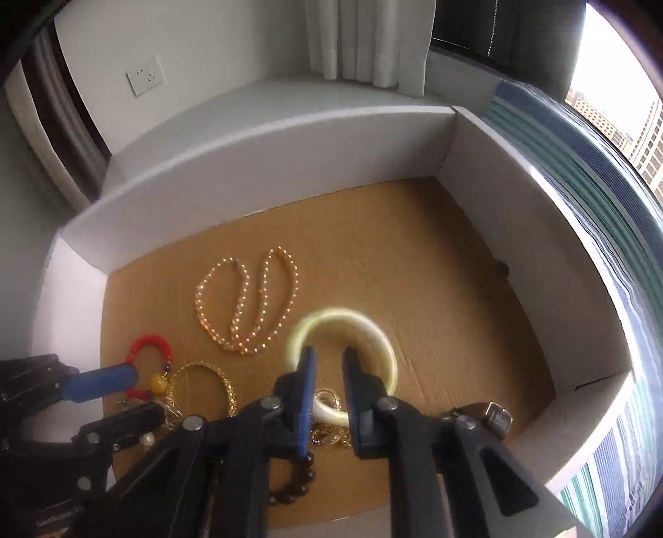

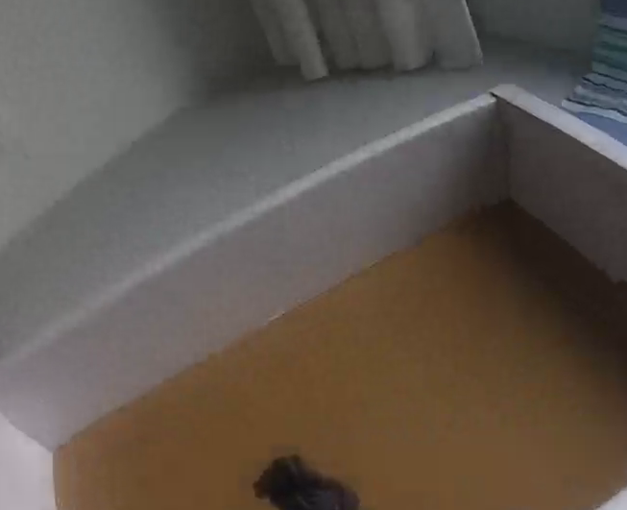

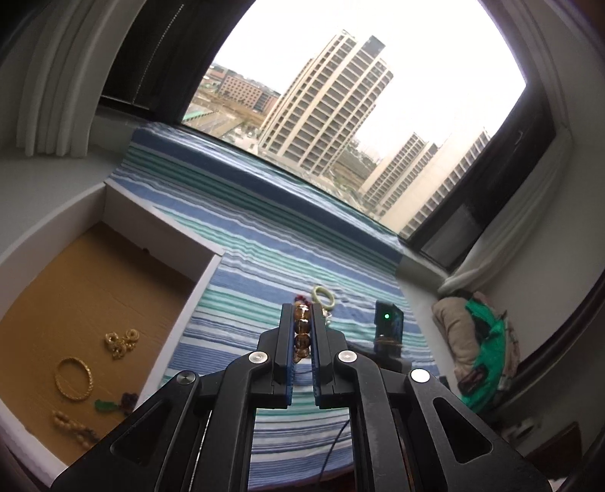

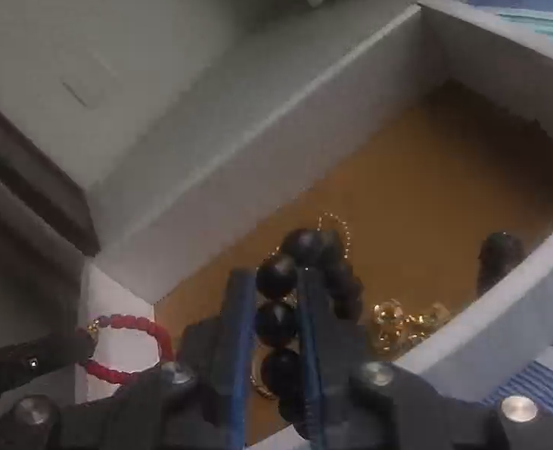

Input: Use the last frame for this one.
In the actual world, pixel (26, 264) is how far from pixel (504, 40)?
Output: around 36.4 inches
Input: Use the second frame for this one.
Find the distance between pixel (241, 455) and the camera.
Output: around 14.6 inches
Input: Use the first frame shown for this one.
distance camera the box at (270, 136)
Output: around 7.2 inches
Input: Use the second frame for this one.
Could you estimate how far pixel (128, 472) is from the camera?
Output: around 15.4 inches
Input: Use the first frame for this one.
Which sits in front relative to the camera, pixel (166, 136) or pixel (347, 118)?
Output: pixel (347, 118)
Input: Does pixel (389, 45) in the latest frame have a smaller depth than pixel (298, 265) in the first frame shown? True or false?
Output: false
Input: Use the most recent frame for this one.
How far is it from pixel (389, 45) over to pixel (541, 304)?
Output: around 12.3 inches
